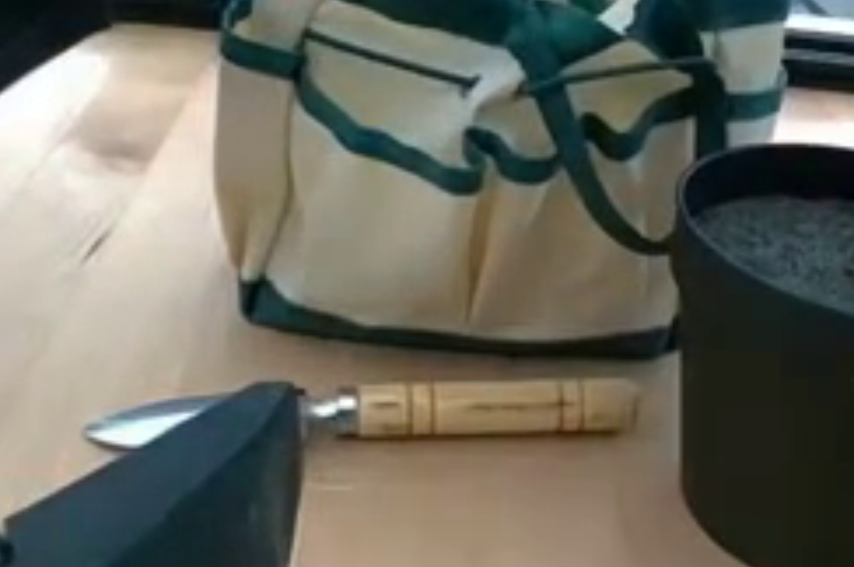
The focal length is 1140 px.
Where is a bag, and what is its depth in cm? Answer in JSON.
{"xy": [498, 54], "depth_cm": 33.2}
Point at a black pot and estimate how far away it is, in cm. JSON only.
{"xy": [841, 404], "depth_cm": 28.6}
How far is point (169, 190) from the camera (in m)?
0.491
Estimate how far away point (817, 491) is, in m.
0.304
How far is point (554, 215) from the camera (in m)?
0.345
